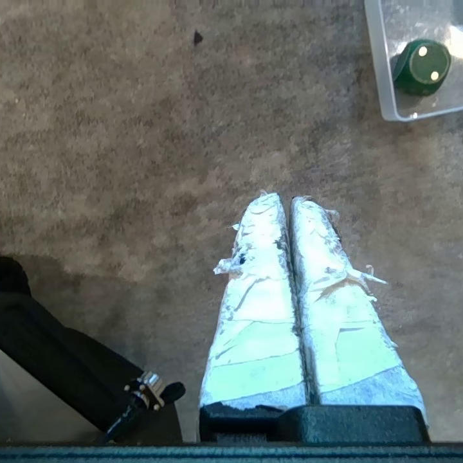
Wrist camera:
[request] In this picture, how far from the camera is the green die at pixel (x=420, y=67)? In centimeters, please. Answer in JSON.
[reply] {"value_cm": 46.6}
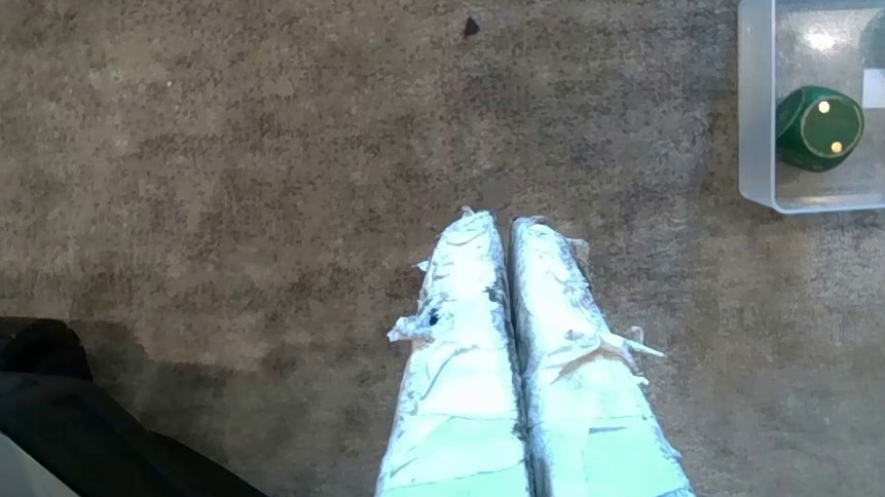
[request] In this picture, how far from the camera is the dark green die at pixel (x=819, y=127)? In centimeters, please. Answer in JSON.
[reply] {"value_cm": 47.6}
